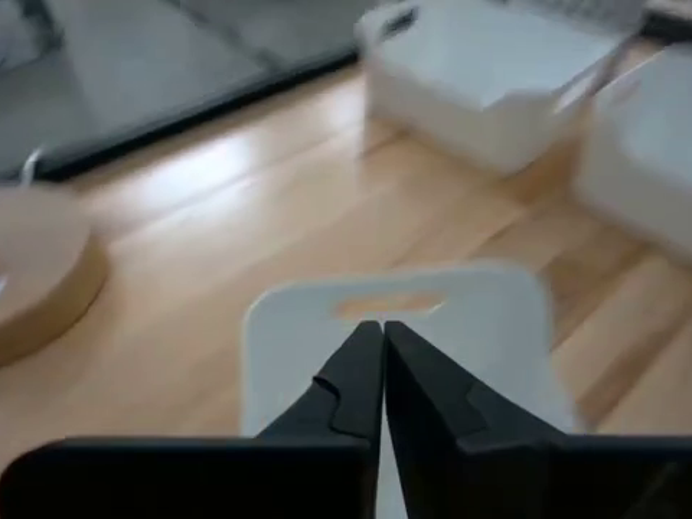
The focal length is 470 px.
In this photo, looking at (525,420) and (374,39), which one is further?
(374,39)

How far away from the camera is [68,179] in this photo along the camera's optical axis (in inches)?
16.27

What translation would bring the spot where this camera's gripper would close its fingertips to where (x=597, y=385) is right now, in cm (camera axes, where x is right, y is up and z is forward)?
(14.0, -5.5, 16.7)

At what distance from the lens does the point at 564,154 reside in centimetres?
42.4

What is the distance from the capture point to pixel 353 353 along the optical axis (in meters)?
0.085

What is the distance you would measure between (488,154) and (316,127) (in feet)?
0.545

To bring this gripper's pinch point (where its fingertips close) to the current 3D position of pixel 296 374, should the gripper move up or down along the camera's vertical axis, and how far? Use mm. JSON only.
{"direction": "down", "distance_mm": 50}

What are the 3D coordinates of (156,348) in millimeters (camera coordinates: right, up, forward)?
(-123, -58, 302)

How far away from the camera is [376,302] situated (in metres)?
0.318

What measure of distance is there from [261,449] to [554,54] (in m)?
0.480

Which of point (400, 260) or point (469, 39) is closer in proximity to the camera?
point (400, 260)

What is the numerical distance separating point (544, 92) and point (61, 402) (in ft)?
1.298

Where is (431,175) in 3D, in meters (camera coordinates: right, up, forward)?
(0.074, 0.073, 0.407)

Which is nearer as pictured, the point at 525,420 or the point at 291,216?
the point at 525,420

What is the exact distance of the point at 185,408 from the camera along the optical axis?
10.81 inches

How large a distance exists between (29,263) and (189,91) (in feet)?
7.165

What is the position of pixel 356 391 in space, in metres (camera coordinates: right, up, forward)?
(0.002, -0.020, 0.070)

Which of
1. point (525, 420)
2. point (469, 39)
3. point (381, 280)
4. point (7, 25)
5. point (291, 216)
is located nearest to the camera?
point (525, 420)

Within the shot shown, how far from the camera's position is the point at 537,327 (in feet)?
0.994

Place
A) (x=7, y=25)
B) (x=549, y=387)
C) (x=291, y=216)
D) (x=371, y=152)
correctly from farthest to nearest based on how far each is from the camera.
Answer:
(x=7, y=25) > (x=371, y=152) > (x=291, y=216) > (x=549, y=387)

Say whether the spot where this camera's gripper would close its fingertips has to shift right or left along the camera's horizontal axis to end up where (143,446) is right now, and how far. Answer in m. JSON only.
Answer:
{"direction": "left", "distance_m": 0.025}

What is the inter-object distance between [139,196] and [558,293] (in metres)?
0.342

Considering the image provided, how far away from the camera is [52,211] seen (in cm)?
34.4

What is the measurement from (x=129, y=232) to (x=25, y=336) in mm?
110

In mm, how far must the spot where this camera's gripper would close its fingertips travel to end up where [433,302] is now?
215

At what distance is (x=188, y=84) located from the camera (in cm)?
229.7

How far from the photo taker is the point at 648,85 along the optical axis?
399 mm
